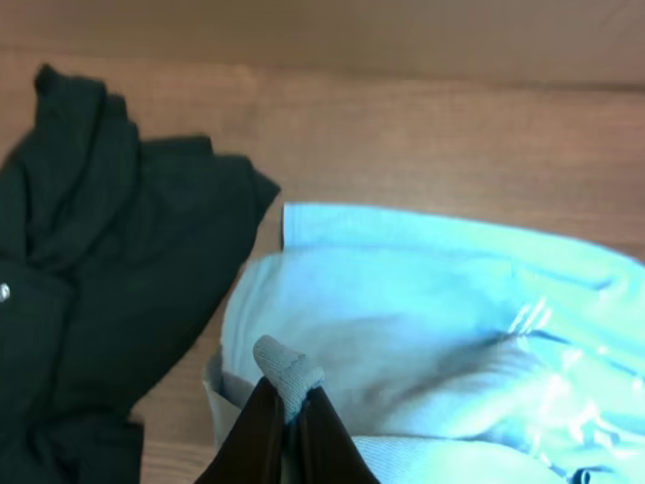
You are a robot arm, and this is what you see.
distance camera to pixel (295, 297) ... 0.411 m
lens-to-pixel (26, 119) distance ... 0.438 m
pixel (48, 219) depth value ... 0.398 m
